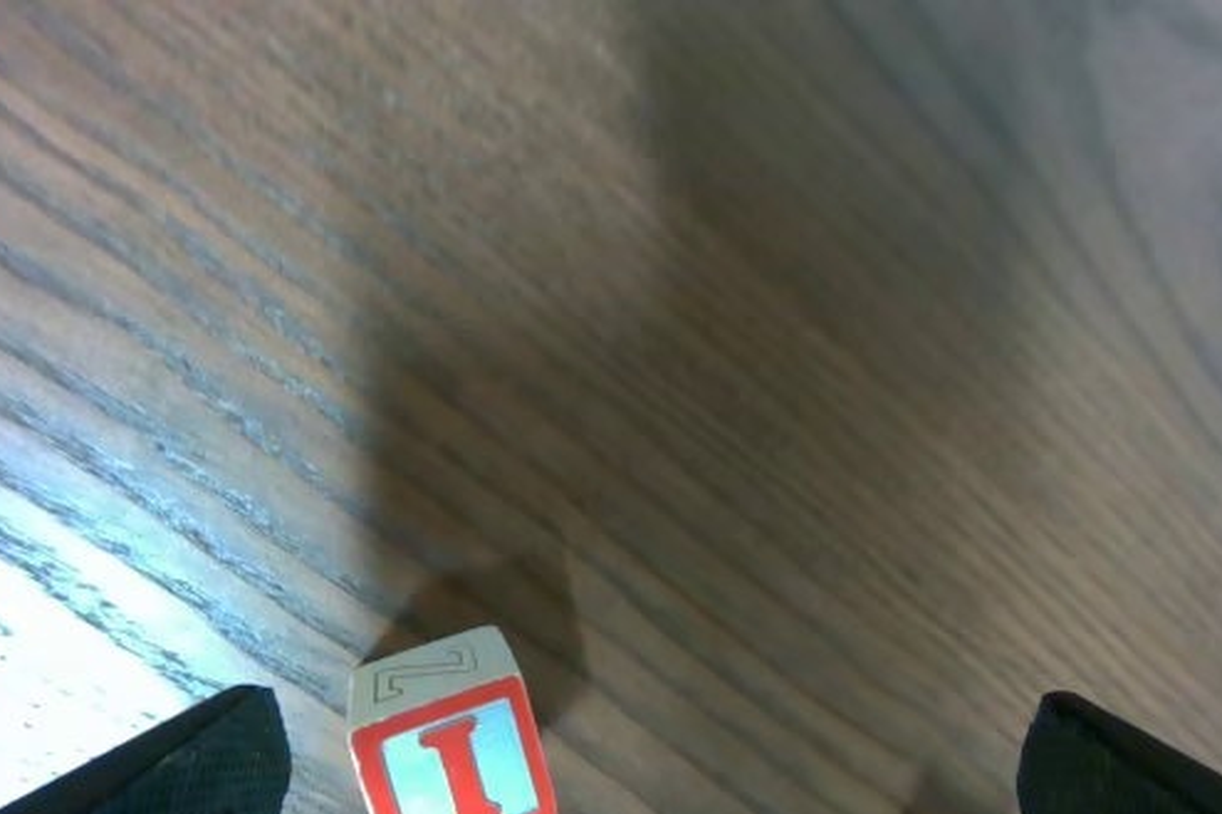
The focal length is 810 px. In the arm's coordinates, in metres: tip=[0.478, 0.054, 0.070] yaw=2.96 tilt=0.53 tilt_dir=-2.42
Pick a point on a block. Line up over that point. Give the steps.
Block: at (446, 743)
Going straight down, the gripper lands at: (513, 587)
Gap right in the image ≈ -0.017 m
Gap up in the image ≈ -0.018 m
Image right, in the arm's axes = (cos(yaw), sin(yaw)) = (cos(2.96), sin(2.96)) = (-0.984, 0.181)
Image up, in the arm's axes = (-sin(yaw), cos(yaw)) = (-0.181, -0.984)
Move = gap right × image right + gap up × image up = -0.017 × (-0.984, 0.181) + (-0.018) × (-0.181, -0.984) = (0.020, 0.015) m
Target = tip + move = (0.478, 0.054) + (0.020, 0.015) = (0.498, 0.069) m
Length of the move = √(0.020² + 0.015²) = 0.025 m
Lined up already (within 0.02 m)? 0.025 ≥ 0.02, so no
